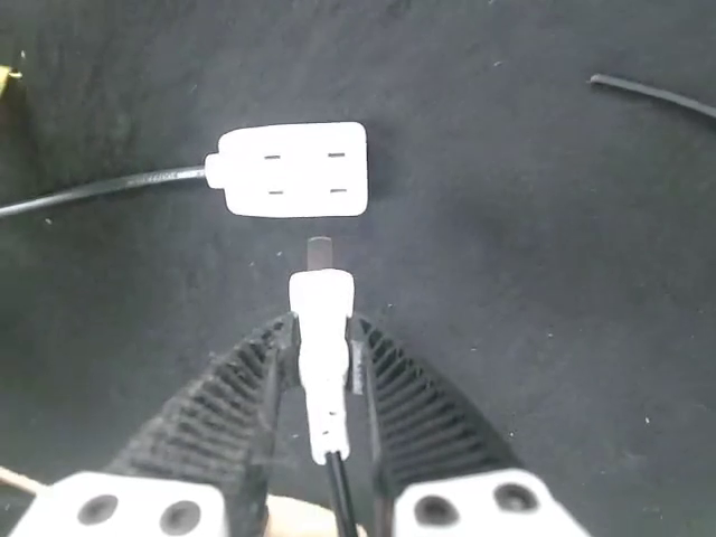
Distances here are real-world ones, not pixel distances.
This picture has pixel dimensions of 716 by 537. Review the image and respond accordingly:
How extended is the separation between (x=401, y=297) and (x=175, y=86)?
0.372 feet

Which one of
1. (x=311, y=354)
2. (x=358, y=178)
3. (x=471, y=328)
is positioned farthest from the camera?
(x=471, y=328)

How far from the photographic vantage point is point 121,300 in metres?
0.20

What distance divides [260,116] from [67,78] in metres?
0.07

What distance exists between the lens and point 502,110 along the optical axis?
0.586 feet

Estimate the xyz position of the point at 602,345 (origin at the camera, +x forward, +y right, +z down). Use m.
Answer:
(0.208, 0.102, 0.034)

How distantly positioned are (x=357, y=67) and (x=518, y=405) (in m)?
0.15

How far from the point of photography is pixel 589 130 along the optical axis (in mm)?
180

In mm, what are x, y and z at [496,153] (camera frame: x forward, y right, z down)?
(184, 52, -39)

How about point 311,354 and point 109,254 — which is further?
point 109,254

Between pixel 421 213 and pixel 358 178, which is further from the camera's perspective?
pixel 421 213

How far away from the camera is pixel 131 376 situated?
21.6 centimetres

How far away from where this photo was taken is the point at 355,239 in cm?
19.5

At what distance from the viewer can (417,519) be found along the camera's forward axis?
0.237 ft

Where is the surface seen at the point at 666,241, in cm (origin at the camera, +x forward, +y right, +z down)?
(19.3, 11.9, -0.7)

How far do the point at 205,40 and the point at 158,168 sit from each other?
0.05 meters

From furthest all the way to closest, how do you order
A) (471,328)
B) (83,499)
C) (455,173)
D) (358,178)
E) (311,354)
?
(471,328)
(455,173)
(358,178)
(311,354)
(83,499)

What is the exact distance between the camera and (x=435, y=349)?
0.21 metres

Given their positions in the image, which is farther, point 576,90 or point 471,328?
point 471,328

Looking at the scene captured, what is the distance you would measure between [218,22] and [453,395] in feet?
0.47

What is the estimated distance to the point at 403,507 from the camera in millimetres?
73

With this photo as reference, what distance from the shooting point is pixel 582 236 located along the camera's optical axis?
0.19 m

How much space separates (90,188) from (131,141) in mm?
25
